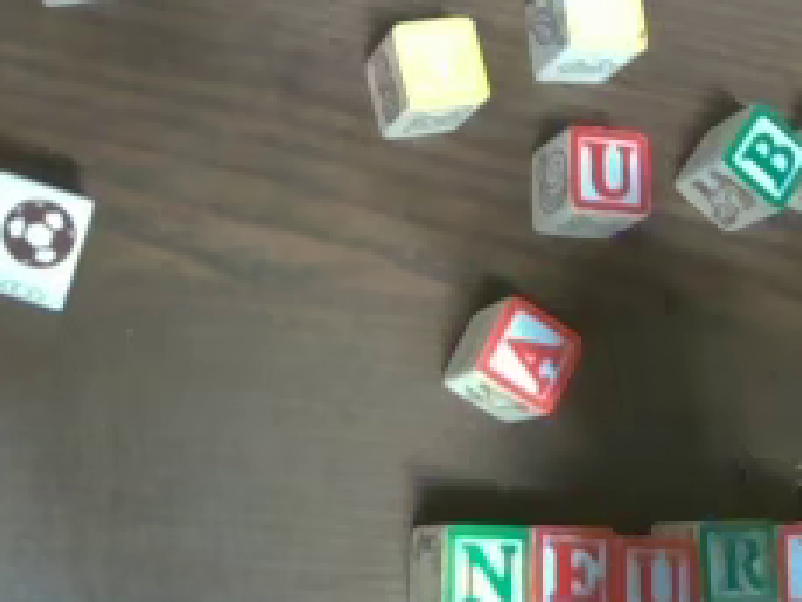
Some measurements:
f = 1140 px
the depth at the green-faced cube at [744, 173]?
~403 millimetres.
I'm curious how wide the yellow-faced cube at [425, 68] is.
~38 millimetres.
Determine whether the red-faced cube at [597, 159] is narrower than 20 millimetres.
No.
